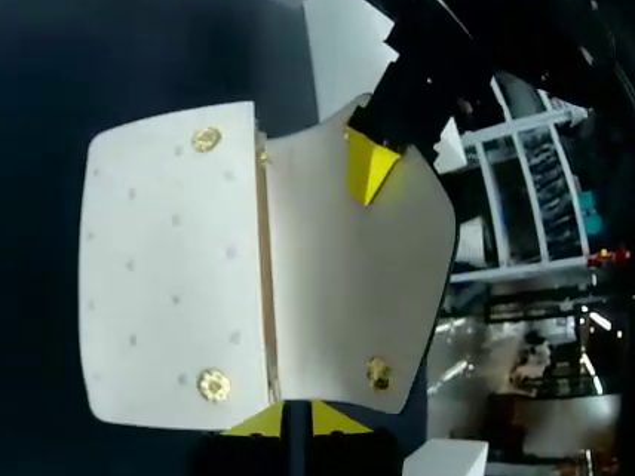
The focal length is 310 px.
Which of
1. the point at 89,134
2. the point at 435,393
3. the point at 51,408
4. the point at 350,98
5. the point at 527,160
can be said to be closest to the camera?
the point at 51,408

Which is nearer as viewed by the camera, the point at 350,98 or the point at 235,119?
the point at 235,119

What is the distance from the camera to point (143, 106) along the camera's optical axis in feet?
0.848

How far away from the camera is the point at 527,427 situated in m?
2.612

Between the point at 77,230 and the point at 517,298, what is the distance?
2.637 metres

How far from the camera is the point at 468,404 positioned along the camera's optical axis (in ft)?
10.347

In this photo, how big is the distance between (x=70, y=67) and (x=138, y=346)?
27.4 centimetres

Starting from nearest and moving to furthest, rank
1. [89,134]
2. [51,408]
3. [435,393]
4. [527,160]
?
[51,408] → [89,134] → [527,160] → [435,393]

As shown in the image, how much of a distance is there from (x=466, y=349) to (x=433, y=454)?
10.687 feet

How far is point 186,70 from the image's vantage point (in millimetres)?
306

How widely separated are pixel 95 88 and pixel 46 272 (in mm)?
179

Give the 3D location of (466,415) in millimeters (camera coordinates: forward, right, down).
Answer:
(3106, 1900, 2102)

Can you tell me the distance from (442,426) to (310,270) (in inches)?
131.45

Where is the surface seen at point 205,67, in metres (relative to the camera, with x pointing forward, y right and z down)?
(0.328, -0.130, -0.214)

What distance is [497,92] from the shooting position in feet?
7.888

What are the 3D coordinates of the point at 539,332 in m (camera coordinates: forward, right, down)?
(2.874, 2.614, 0.980)

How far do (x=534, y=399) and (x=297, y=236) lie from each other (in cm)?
403.9

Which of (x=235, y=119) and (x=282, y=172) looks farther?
(x=282, y=172)

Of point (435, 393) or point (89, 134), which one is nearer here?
point (89, 134)

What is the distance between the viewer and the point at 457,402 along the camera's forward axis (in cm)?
297.0

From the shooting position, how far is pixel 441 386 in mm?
2687

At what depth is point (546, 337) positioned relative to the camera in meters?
2.800

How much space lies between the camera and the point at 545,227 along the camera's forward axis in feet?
6.356
